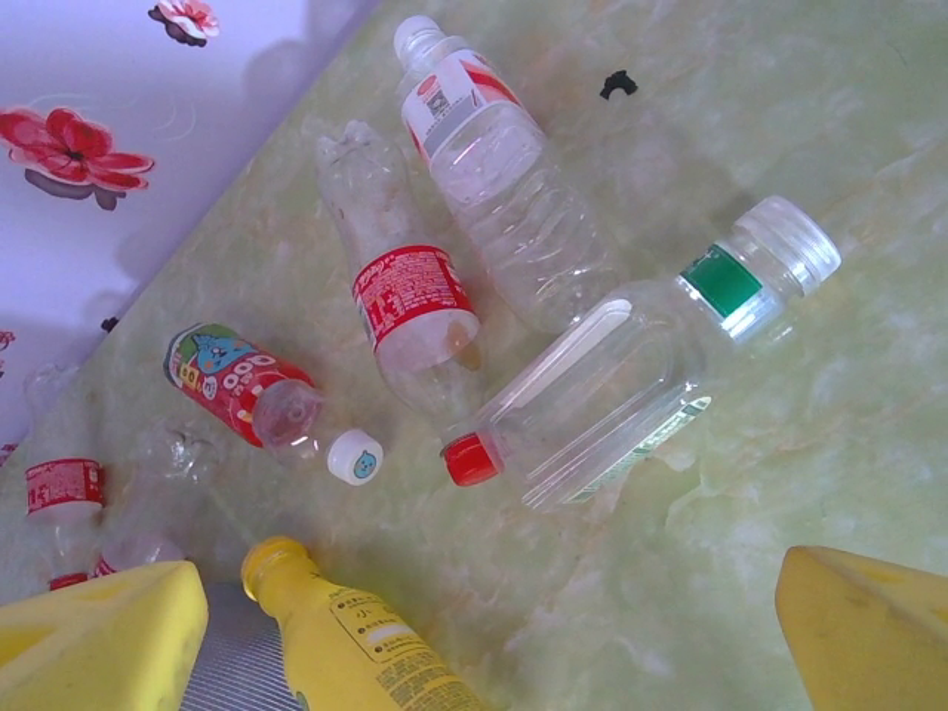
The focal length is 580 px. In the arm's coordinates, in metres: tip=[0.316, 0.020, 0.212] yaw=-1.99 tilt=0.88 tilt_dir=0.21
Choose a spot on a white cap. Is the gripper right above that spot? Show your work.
White cap: at (353, 458)
Where the gripper would land: (755, 522)
Offset right in the picture ≈ -0.207 m
Offset up in the picture ≈ 0.037 m
Picture right, in the arm's axes = (cos(yaw), sin(yaw)) = (cos(-1.99), sin(-1.99)) = (-0.407, -0.913)
Picture up, in the arm's axes = (-sin(yaw), cos(yaw)) = (0.913, -0.407)
Move = offset right × picture right + offset up × picture up = -0.207 × (-0.407, -0.913) + 0.037 × (0.913, -0.407) = (0.118, 0.174) m
Goal = tip + move = (0.316, 0.020) + (0.118, 0.174) = (0.434, 0.194) m
Distance to move = √(0.118² + 0.174²) = 0.210 m
Lined up (within 0.02 m)? 0.210 ≥ 0.02, so no
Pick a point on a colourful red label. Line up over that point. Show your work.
Colourful red label: at (218, 369)
Where the gripper would land: (755, 522)
Offset right in the picture ≈ -0.317 m
Offset up in the picture ≈ 0.102 m
Picture right, in the arm's axes = (cos(yaw), sin(yaw)) = (cos(-1.99), sin(-1.99)) = (-0.407, -0.913)
Picture up, in the arm's axes = (-sin(yaw), cos(yaw)) = (0.913, -0.407)
Move = offset right × picture right + offset up × picture up = -0.317 × (-0.407, -0.913) + 0.102 × (0.913, -0.407) = (0.222, 0.248) m
Goal = tip + move = (0.316, 0.020) + (0.222, 0.248) = (0.538, 0.268) m
Distance to move = √(0.222² + 0.248²) = 0.333 m
Already lined up (within 0.02 m)? 0.333 ≥ 0.02, so no
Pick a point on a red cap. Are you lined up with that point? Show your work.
Red cap: at (468, 462)
Where the gripper would land: (755, 522)
Offset right in the picture ≈ -0.122 m
Offset up in the picture ≈ 0.030 m
Picture right, in the arm's axes = (cos(yaw), sin(yaw)) = (cos(-1.99), sin(-1.99)) = (-0.407, -0.913)
Picture up, in the arm's axes = (-sin(yaw), cos(yaw)) = (0.913, -0.407)
Move = offset right × picture right + offset up × picture up = -0.122 × (-0.407, -0.913) + 0.030 × (0.913, -0.407) = (0.077, 0.099) m
Goal = tip + move = (0.316, 0.020) + (0.077, 0.099) = (0.393, 0.119) m
Distance to move = √(0.077² + 0.099²) = 0.125 m
Lined up (within 0.02 m)? 0.125 ≥ 0.02, so no
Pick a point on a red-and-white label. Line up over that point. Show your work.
Red-and-white label: at (412, 282)
Where the gripper would land: (755, 522)
Offset right in the picture ≈ -0.144 m
Offset up in the picture ≈ 0.127 m
Picture right, in the arm's axes = (cos(yaw), sin(yaw)) = (cos(-1.99), sin(-1.99)) = (-0.407, -0.913)
Picture up, in the arm's axes = (-sin(yaw), cos(yaw)) = (0.913, -0.407)
Move = offset right × picture right + offset up × picture up = -0.144 × (-0.407, -0.913) + 0.127 × (0.913, -0.407) = (0.175, 0.080) m
Goal = tip + move = (0.316, 0.020) + (0.175, 0.080) = (0.491, 0.100) m
Distance to move = √(0.175² + 0.080²) = 0.192 m
Already lined up (within 0.02 m)? 0.192 ≥ 0.02, so no
